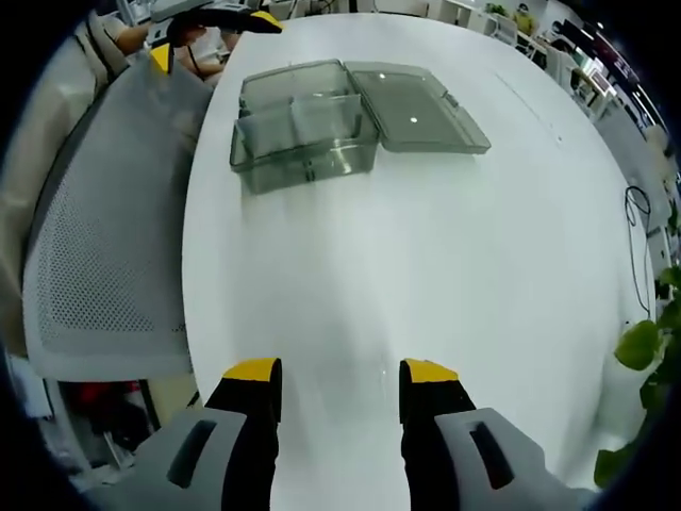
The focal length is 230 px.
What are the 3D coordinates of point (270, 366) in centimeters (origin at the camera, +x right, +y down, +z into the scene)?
(-3.3, 4.9, 9.2)

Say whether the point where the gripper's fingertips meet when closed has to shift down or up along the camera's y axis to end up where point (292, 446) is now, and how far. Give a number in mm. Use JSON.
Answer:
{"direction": "down", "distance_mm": 86}

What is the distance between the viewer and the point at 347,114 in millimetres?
174

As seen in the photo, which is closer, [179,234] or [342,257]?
[342,257]

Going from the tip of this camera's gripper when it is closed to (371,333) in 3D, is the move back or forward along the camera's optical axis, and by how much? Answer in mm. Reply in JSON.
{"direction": "forward", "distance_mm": 29}

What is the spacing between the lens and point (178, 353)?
0.476 ft

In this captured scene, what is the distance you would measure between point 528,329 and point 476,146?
6.96 inches

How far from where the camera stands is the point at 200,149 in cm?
21.4

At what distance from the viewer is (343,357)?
15.0 cm

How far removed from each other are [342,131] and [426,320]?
18.8 centimetres

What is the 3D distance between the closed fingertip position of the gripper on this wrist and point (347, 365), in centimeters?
2.7

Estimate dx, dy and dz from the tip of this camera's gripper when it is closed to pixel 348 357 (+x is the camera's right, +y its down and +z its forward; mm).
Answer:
(1, 8, 25)

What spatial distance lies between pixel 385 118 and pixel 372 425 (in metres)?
0.259

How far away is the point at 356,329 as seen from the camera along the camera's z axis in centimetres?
15.6

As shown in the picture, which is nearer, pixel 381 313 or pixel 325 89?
pixel 381 313

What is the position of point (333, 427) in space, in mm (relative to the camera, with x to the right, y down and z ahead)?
(-6, 126, 135)

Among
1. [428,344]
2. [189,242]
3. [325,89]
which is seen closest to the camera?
[428,344]

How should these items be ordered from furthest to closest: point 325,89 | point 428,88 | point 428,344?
point 325,89 → point 428,88 → point 428,344

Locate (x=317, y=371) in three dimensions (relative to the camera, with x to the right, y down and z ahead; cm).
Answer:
(-1.7, 8.0, 14.8)

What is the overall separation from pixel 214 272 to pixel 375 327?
0.139 m

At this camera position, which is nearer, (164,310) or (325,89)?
(164,310)

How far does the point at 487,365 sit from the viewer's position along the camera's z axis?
0.466 ft

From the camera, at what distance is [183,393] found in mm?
135

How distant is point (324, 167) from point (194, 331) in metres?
0.177

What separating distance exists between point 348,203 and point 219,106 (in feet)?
0.870

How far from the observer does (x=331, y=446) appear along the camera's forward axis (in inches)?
5.12

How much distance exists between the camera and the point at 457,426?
47 mm
